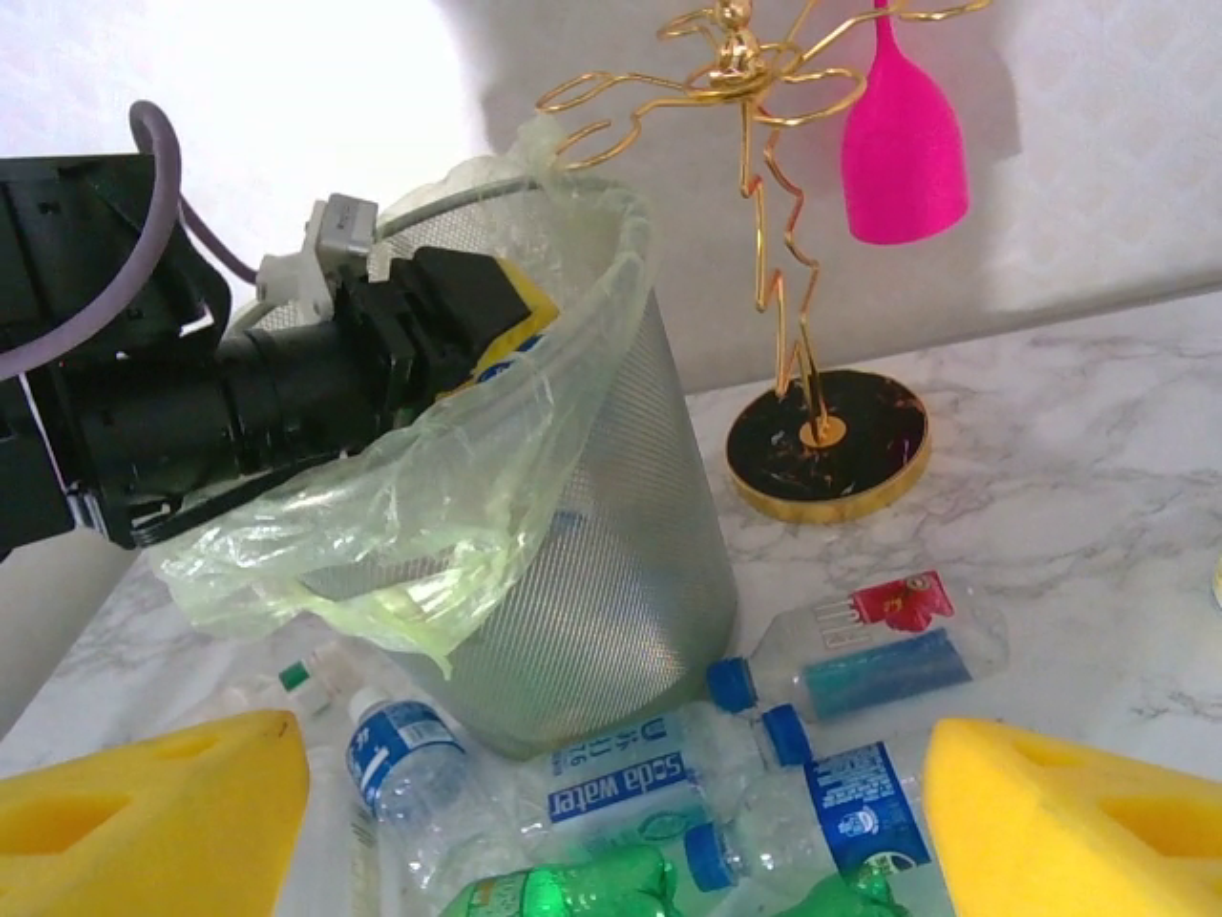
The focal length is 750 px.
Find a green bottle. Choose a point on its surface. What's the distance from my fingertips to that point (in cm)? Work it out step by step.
Where the fingertips would meet: at (615, 755), depth: about 9.3 cm
Green bottle: at (625, 883), depth: about 36.2 cm
Ahead = object depth - fingertip depth = 36.2 - 9.3 = 26.9 cm
Right of the fingertips: about 0.7 cm
Down from the fingertips: about 16.7 cm
Total distance = sqrt(ahead^2 + right^2 + down^2) = sqrt(26.9^2 + 0.7^2 + 16.7^2) = 31.7 cm
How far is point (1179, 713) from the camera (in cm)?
37.7
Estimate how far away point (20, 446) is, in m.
0.235
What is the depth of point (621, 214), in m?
0.346
